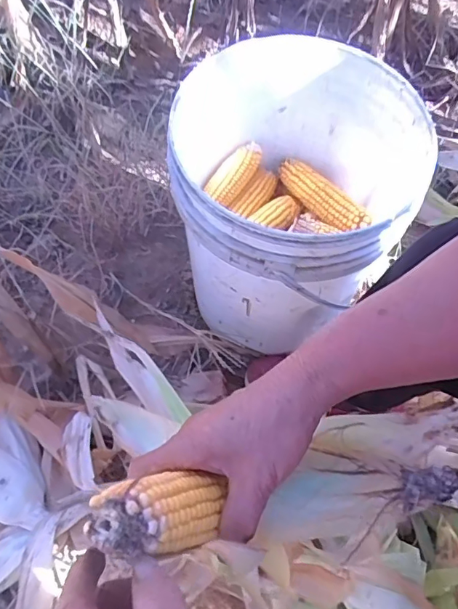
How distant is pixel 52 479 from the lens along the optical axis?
2.293 ft

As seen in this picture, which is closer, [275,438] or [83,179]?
[275,438]

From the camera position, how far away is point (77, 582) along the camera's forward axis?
239 mm

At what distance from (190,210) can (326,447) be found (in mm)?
306

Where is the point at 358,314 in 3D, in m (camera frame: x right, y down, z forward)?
(0.081, 0.006, 0.311)

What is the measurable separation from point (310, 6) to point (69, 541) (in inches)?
49.71

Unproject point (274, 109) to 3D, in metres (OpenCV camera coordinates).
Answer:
(0.065, -0.278, 0.715)

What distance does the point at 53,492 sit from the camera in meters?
0.69

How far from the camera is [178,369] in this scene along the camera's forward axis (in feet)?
2.72

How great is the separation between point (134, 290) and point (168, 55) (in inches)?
26.77

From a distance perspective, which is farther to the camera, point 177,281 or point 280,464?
point 177,281

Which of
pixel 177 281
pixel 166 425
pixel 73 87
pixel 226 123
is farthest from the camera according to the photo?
pixel 73 87

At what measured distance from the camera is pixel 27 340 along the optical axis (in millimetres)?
679

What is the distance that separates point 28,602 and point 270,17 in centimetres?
131.7

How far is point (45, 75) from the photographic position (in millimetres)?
1023

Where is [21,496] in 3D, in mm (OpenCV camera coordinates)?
(-273, 254, 652)

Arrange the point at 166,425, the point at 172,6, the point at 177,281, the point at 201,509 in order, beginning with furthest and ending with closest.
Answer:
1. the point at 172,6
2. the point at 177,281
3. the point at 166,425
4. the point at 201,509

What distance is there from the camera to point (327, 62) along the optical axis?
62.2 centimetres

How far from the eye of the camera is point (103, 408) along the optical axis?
446 millimetres

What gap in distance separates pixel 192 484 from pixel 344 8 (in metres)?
1.30

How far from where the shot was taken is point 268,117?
727 millimetres

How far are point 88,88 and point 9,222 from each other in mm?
353

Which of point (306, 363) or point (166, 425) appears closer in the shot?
point (306, 363)
